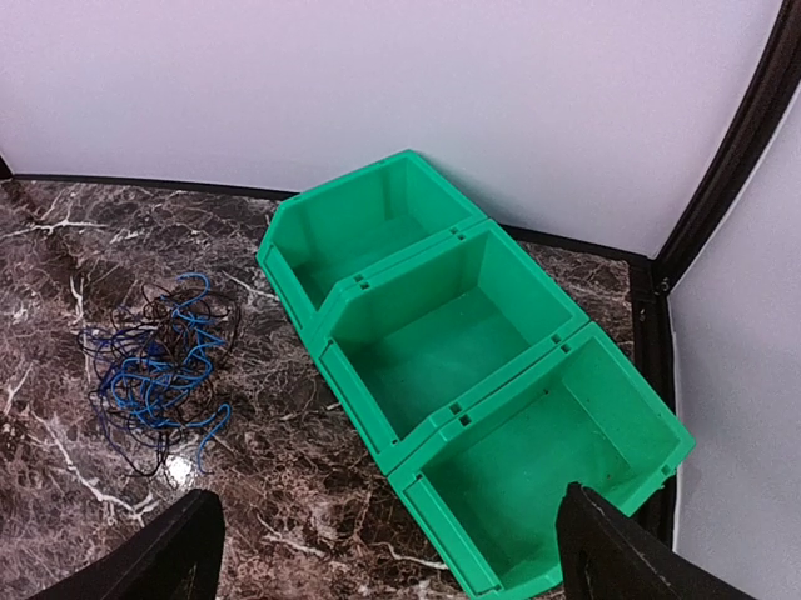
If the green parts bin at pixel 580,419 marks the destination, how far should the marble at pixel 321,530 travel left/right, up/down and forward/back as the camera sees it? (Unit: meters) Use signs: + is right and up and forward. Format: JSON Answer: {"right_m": 0.209, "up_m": 0.074, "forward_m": 0.035}
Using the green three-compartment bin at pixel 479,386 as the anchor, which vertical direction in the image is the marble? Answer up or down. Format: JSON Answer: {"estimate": "down"}
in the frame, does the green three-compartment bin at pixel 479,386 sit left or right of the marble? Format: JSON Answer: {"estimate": "right"}
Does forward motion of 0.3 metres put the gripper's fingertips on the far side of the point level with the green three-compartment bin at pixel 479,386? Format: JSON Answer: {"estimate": true}
